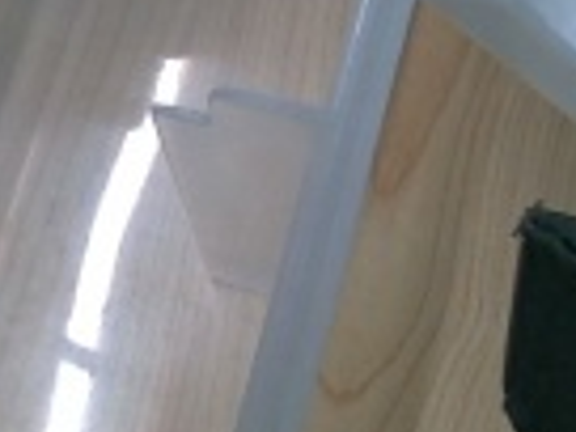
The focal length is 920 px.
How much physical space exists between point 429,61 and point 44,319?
96 mm

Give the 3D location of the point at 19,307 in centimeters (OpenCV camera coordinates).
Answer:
(-5.5, 1.9, 18.2)

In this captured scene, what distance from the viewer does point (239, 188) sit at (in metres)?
0.190

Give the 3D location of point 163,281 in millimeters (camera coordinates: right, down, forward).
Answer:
(-26, 13, 184)

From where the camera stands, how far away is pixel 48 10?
20.0 cm

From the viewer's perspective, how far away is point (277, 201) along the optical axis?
189mm

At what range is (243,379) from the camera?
0.179 m

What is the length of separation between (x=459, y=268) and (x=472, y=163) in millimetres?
22

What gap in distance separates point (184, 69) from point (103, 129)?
2.2cm

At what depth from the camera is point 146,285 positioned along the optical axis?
184mm

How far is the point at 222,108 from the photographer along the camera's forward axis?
0.194 meters

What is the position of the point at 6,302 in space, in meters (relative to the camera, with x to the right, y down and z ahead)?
(-0.058, 0.018, 0.182)

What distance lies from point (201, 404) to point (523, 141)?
0.083 meters

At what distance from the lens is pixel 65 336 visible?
18.1 centimetres

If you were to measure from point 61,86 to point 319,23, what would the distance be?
0.057 meters

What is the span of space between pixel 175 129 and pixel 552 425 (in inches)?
4.50

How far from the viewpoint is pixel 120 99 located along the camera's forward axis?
19.4cm

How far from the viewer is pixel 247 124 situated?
19.4 centimetres
